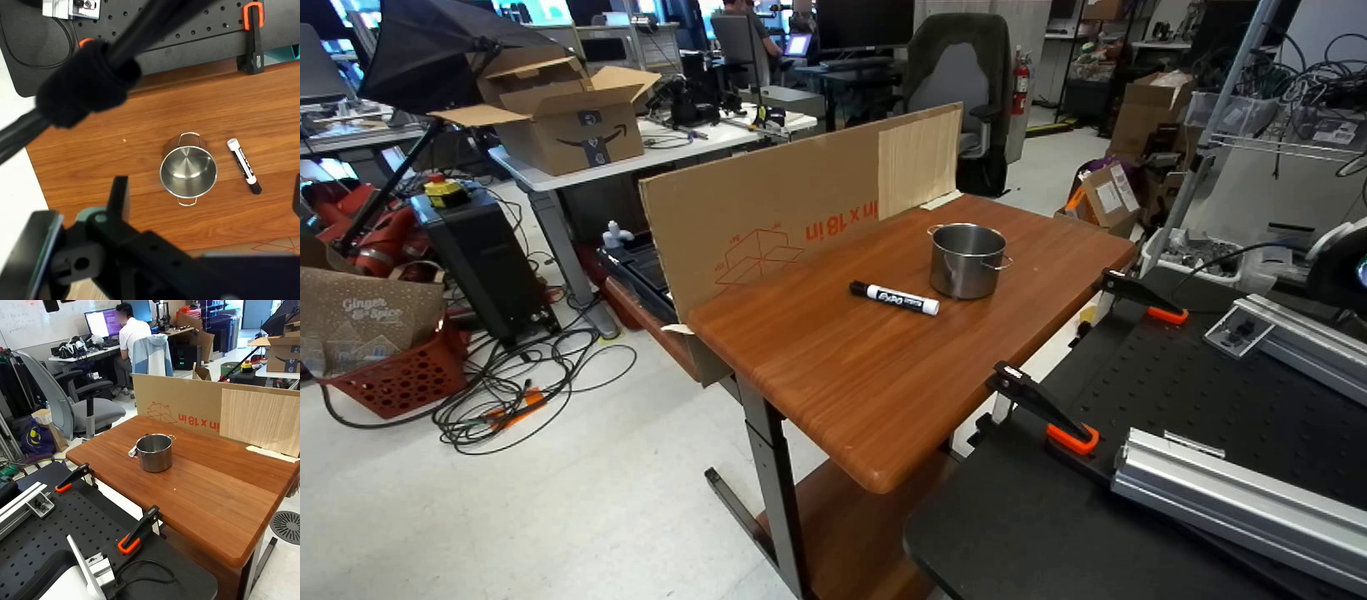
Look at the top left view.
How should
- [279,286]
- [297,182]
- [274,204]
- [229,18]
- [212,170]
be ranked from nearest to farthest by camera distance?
[279,286], [297,182], [229,18], [212,170], [274,204]

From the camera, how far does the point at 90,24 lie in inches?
20.12

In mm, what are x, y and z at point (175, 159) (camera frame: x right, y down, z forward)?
(48, 18, 578)

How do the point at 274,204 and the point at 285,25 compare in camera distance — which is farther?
the point at 274,204

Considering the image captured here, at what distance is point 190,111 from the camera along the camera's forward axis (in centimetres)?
55.2

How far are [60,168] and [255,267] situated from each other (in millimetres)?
568

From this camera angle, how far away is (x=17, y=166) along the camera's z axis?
1.511 metres

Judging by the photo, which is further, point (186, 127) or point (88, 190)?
point (88, 190)

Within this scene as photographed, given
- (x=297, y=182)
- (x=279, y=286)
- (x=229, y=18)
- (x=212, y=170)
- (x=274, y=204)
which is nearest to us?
(x=279, y=286)

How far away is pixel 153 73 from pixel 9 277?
487 mm

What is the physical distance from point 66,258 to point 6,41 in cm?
52.7

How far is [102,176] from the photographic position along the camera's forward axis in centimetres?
61.6

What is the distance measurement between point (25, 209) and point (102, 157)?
46.07 inches

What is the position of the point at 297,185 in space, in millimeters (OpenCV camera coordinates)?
(77, 19, 157)

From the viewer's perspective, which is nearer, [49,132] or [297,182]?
[297,182]

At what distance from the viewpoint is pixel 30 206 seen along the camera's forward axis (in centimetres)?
158.6

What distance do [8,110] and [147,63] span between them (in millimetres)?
1083

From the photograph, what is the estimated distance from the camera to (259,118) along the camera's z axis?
0.542 meters

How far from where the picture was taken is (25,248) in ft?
0.321

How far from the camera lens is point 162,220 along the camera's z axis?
0.640 meters

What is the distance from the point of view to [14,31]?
0.527m

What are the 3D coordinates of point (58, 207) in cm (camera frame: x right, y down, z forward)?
(-19.3, 12.2, 65.0)

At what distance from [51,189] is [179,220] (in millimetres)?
273
